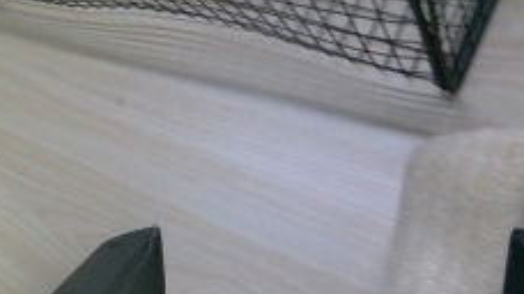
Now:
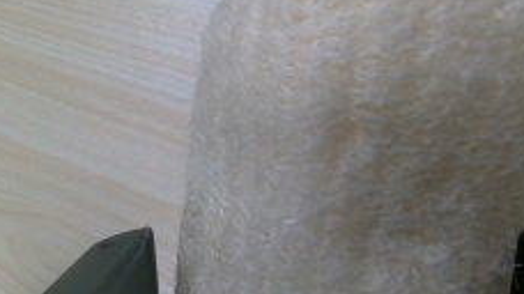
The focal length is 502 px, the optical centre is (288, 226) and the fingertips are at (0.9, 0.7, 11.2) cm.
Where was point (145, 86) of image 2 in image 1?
[317, 190]
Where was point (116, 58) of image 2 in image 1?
[296, 169]
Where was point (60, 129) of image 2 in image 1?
[241, 213]
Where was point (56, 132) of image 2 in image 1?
[236, 215]
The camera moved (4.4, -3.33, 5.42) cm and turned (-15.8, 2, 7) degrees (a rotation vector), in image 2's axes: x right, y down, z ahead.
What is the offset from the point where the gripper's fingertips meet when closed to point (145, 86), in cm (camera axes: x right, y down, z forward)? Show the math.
In image 1: (317, 190)
Lens distortion: small
Corrected for the turn = (317, 190) rotated by (15.8, -2, -7) degrees = (287, 42)
Parallax in x = 287 − 145 = 142 px
Pixels from centre = 287 − 288 = -1 px
Depth = (focal length × move right − pixels from centre × move ahead) ÷ parallax = (502 × 4.4 − (-1) × 5.42) ÷ 142 = (2208.8 − (-5.42)) ÷ 142 = 2214.22 ÷ 142 = 15.6 cm
Right of the camera = (x − centre x) × depth ÷ focal length = (145 − 288) × 15.6 ÷ 502 = -4.4 cm
Down from the camera = (y − centre y) × depth ÷ focal length = (86 − 226) × 15.6 ÷ 502 = -4.4 cm
From the fingertips = (right, down, depth) − fingertips = (-4.4, -4.4, 15.6) − (0.9, 0.7, 11.2) = (-5.3, -5.1, 4.4) cm
Between the fingers? no
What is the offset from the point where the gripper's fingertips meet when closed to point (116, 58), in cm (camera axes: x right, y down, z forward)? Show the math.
In image 1: (296, 169)
Lens distortion: small
Corrected for the turn = (296, 169) rotated by (15.8, -2, -7) degrees = (262, 21)
Parallax in x = 262 − 116 = 146 px
Pixels from centre = 262 − 288 = -26 px
Depth = (focal length × move right − pixels from centre × move ahead) ÷ parallax = (502 × 4.4 − (-26) × 5.42) ÷ 146 = (2208.8 − (-140.92)) ÷ 146 = 2349.72 ÷ 146 = 16.1 cm
Right of the camera = (x − centre x) × depth ÷ focal length = (116 − 288) × 16.1 ÷ 502 = -5.5 cm
Down from the camera = (y − centre y) × depth ÷ focal length = (58 − 226) × 16.1 ÷ 502 = -5.4 cm
From the fingertips = (right, down, depth) − fingertips = (-5.5, -5.4, 16.1) − (0.9, 0.7, 11.2) = (-6.4, -6.1, 4.9) cm
Between the fingers? no
